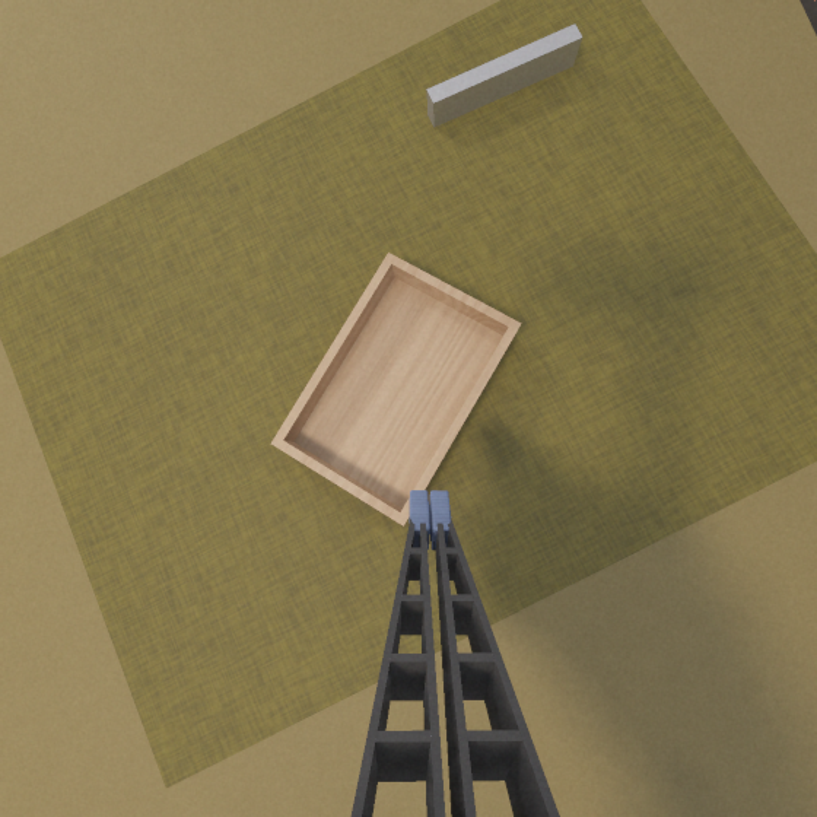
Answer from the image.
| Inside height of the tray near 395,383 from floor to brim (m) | 0.017 |
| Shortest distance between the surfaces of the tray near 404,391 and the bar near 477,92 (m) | 0.090 |
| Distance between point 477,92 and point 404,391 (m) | 0.174 |
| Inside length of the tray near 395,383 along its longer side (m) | 0.106 |
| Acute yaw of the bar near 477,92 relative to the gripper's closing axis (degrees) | 23 |
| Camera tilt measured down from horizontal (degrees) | 82 |
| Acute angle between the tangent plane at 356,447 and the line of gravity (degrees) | 90 |
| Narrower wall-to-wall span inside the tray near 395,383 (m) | 0.069 |
